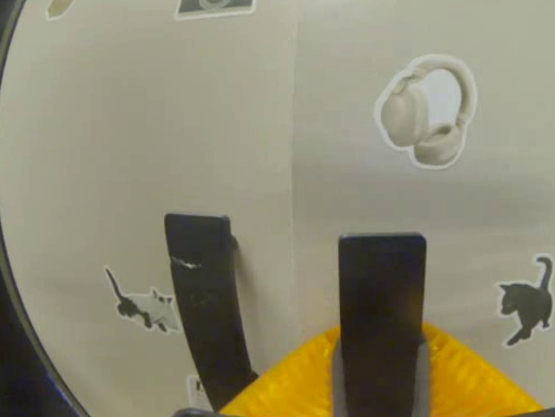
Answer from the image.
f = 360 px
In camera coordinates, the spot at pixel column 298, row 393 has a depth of 9.5 centimetres.
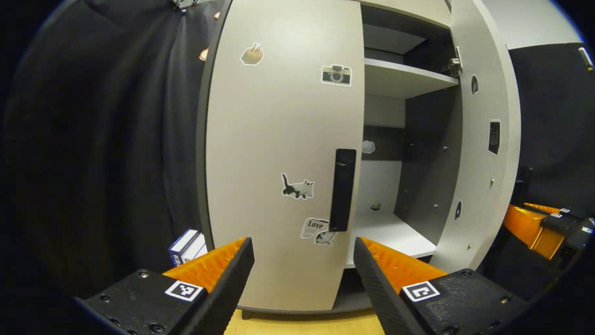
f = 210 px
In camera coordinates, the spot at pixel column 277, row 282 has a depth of 36.9 centimetres.
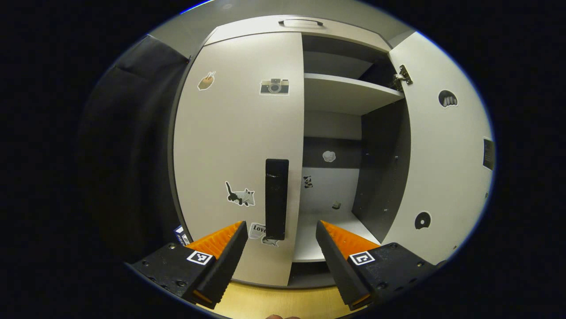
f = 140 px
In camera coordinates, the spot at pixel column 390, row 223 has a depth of 25.2 centimetres.
